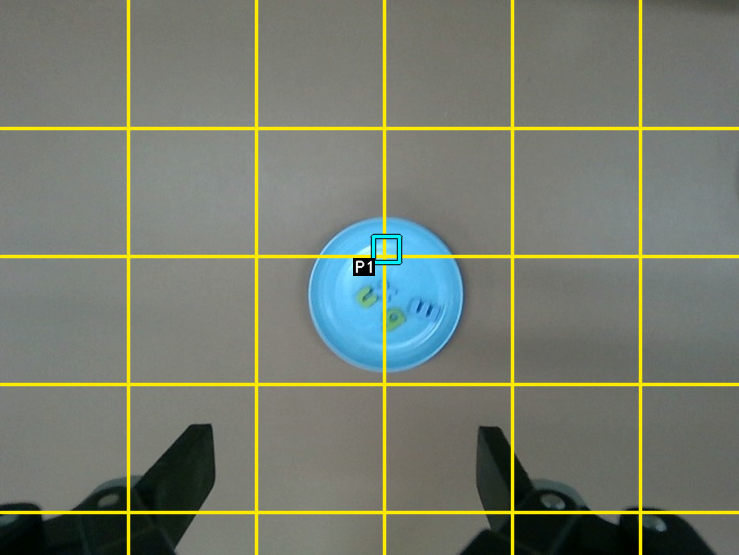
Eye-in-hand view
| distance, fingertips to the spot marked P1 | 44 cm |
